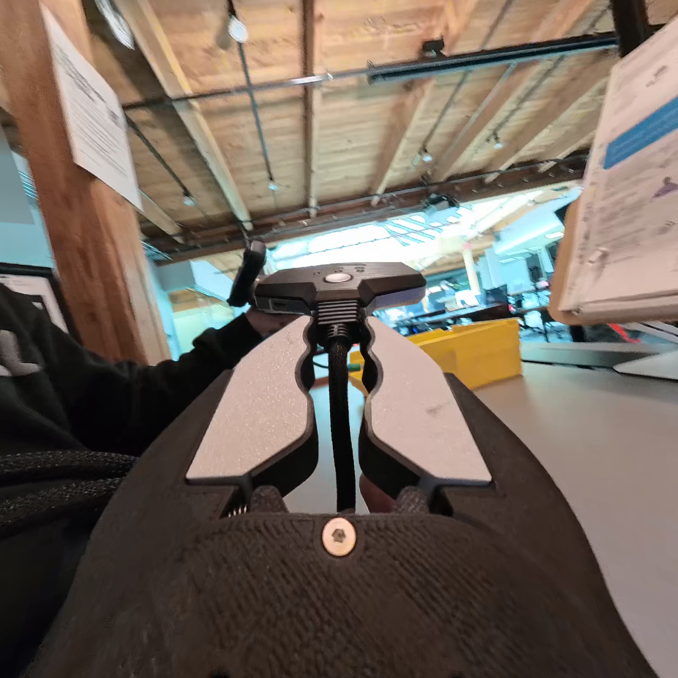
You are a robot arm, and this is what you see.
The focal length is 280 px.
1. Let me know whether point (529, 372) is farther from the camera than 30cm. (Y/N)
Y
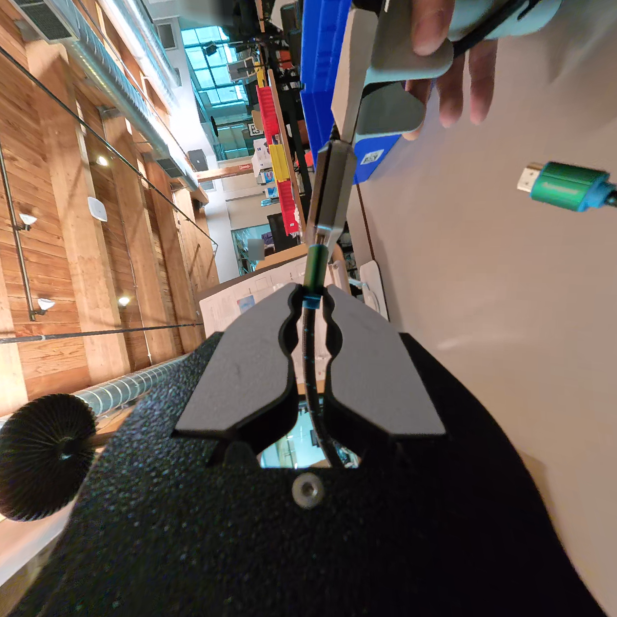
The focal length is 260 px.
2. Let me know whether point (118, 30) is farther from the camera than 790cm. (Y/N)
N
